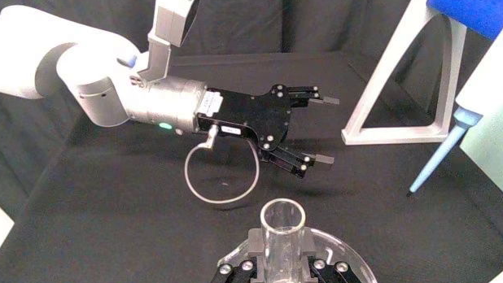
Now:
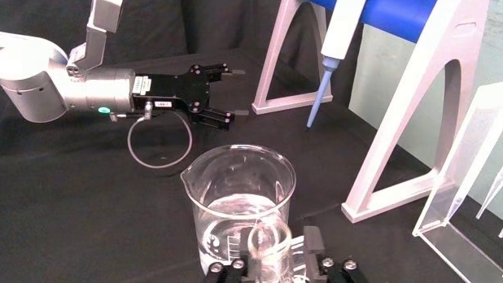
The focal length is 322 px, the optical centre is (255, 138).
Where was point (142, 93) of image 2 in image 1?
[209, 114]
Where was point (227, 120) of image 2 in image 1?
[303, 167]
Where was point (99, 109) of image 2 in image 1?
[160, 124]
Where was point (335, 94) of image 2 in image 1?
hidden
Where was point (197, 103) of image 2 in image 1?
[270, 138]
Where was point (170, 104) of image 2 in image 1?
[239, 131]
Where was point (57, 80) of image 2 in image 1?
[119, 88]
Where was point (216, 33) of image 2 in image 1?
[317, 32]
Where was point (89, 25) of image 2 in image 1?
[151, 36]
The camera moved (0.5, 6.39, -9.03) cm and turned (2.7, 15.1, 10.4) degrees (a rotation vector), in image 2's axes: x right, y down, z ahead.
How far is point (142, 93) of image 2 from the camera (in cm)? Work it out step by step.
Same point in image 1: (209, 114)
Lens distortion: small
Without the rotation = (209, 114) rotated by (-2.7, -15.1, -10.4) degrees = (115, 145)
Parallax in y = 145 - 93 = 52 px
Pixels from centre = 145 - 138 = 7 px
Depth = (focal length * move down - pixels from centre * move ahead) / parallax = (322 * 6.39 - 7 * (-9.03)) / 52 = (2057.58 - (-63.21)) / 52 = 2120.79 / 52 = 40.8 cm
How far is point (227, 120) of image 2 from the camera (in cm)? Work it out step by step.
Same point in image 1: (303, 167)
Lens distortion: small
Without the rotation = (303, 167) rotated by (-2.7, -15.1, -10.4) degrees = (224, 181)
Parallax in y = 181 - 120 = 61 px
Pixels from centre = 181 - 138 = 43 px
Depth = (focal length * move down - pixels from centre * move ahead) / parallax = (322 * 6.39 - 43 * (-9.03)) / 61 = (2057.58 - (-388.29)) / 61 = 2445.87 / 61 = 40.1 cm
